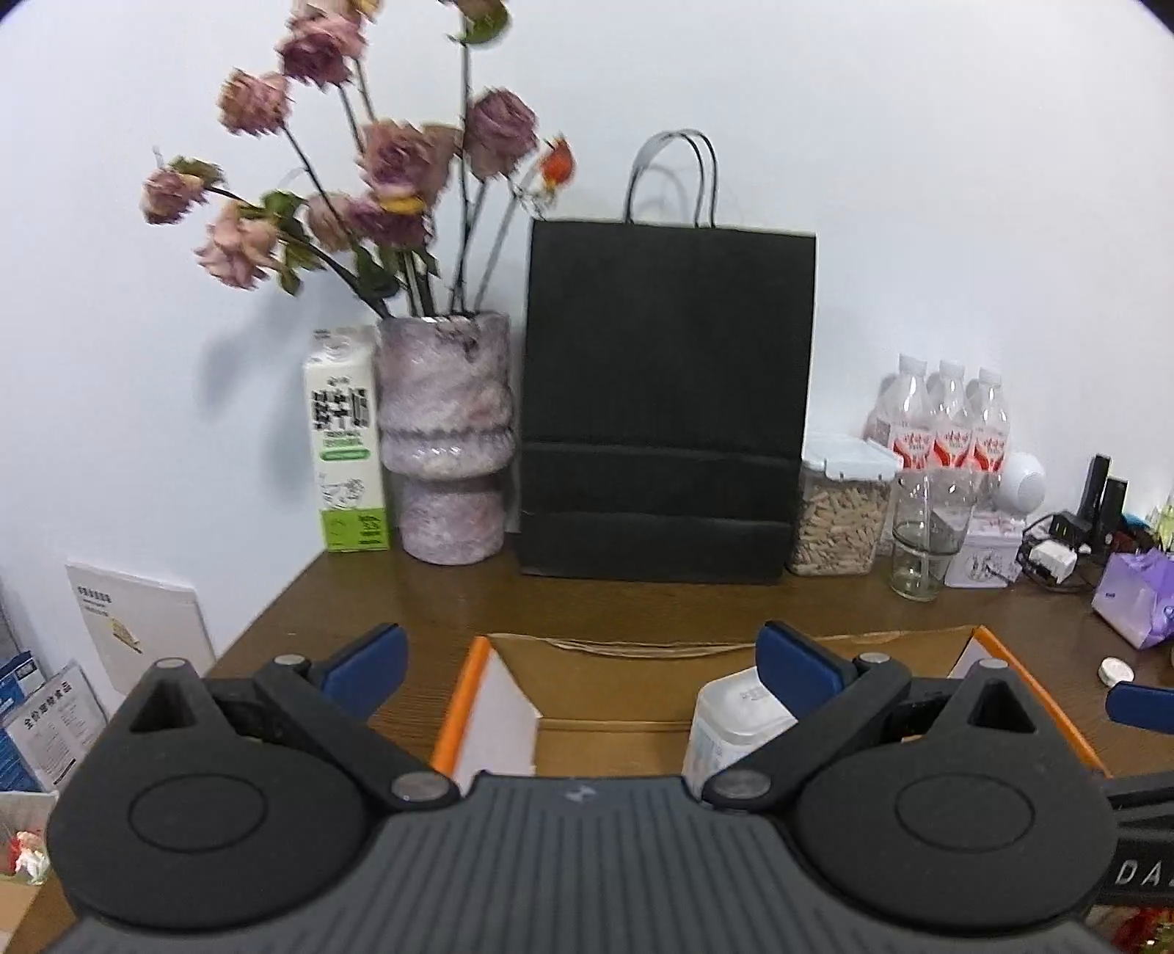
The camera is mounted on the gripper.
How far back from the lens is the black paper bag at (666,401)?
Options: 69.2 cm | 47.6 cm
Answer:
47.6 cm
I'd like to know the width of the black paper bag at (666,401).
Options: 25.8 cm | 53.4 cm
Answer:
25.8 cm
